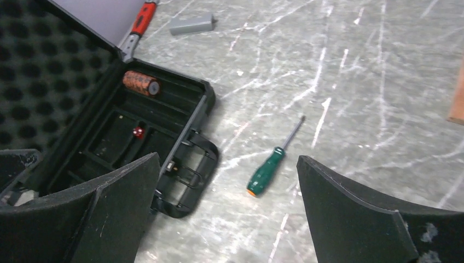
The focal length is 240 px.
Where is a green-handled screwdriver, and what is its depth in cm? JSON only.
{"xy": [263, 175], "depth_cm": 37.1}
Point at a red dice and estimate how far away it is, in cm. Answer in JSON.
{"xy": [139, 131], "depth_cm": 45.2}
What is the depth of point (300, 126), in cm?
41.1
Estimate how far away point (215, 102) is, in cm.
46.9
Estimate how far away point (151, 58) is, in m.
0.554
